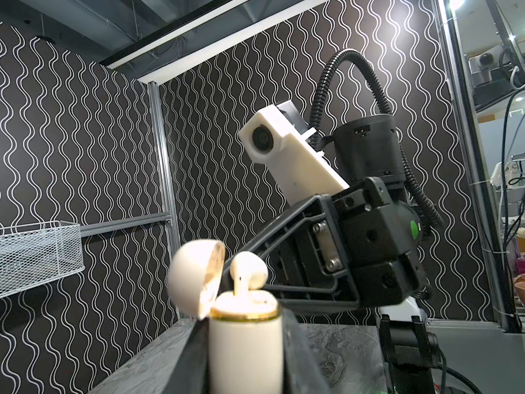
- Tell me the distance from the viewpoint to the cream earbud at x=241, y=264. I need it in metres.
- It's roughly 0.085m from the lens.
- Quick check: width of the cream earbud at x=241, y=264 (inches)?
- I'd put it at 0.5in.
